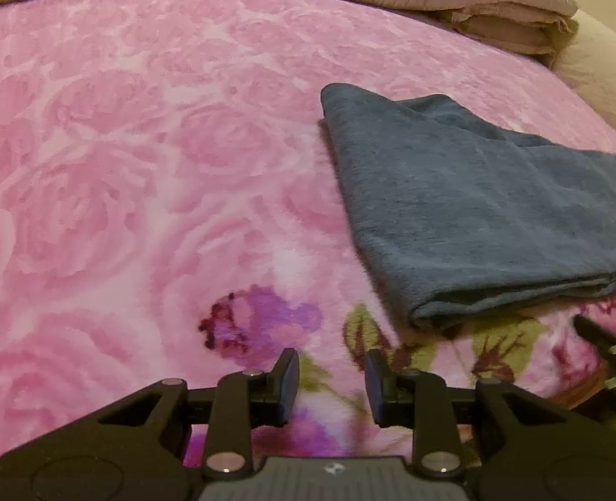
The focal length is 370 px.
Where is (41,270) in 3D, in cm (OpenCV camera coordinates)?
(-15.3, 0.9, 16.8)

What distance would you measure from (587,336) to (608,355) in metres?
0.038

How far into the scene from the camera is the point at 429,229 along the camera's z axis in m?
0.239

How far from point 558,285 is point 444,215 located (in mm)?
108

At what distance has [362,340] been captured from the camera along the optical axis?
19.4 cm

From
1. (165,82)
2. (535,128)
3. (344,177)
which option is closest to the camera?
(344,177)

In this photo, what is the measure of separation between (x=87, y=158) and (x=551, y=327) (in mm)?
374

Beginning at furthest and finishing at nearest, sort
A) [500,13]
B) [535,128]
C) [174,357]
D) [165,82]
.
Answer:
[500,13]
[535,128]
[165,82]
[174,357]

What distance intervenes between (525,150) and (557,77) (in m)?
0.900

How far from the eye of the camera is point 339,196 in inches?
10.28

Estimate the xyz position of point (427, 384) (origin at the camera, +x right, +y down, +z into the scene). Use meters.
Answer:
(0.031, 0.036, 0.089)

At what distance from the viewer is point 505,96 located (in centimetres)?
57.4

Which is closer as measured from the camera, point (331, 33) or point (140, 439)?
point (140, 439)

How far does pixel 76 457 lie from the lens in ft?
0.170

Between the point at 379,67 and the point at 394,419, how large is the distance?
502 mm

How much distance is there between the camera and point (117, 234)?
0.198 metres

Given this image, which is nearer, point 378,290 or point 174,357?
point 174,357

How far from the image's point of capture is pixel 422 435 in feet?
0.215

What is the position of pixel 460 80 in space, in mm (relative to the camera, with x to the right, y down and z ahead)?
(258, -298, 546)

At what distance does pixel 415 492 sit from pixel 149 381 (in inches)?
5.49

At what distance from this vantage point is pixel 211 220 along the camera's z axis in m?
0.222

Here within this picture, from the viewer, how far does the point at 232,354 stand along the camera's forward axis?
17.3 centimetres

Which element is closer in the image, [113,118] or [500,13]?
[113,118]
